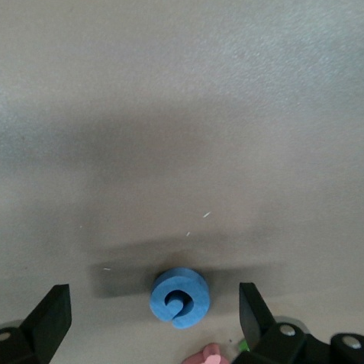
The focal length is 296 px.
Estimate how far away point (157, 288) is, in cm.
15.1
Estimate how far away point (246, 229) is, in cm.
15.3
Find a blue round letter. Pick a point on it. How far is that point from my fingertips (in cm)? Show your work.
Where the fingertips would meet: at (154, 289), depth ~ 16.4 cm
Blue round letter: at (181, 298), depth ~ 15.6 cm
Forward = object depth - fingertip depth = 15.6 - 16.4 = -0.8 cm
Right of the fingertips ~ 1.5 cm
Down from the fingertips ~ 0.2 cm
Straight-line distance = sqrt(forward**2 + right**2 + down**2) = sqrt((-0.8)**2 + 1.5**2 + 0.2**2) = 1.7 cm
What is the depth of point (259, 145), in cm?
14.2
